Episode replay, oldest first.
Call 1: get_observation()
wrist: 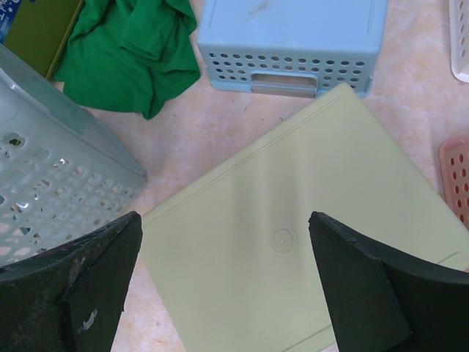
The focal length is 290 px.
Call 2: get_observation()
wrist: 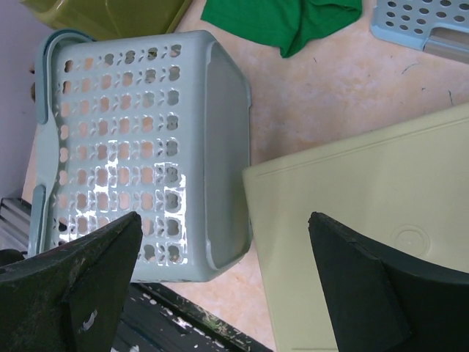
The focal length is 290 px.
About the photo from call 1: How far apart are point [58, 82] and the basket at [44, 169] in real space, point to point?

About 11.0 inches, straight-line.

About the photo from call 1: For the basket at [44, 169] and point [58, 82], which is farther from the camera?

Probably point [58, 82].

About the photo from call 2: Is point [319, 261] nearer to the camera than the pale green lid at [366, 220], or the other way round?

Point [319, 261] is closer to the camera.

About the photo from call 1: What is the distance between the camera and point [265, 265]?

Its depth is about 10.3 inches.

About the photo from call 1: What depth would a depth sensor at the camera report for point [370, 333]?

That's 3.4 inches.

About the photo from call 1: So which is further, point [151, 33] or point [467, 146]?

The more distant is point [151, 33].

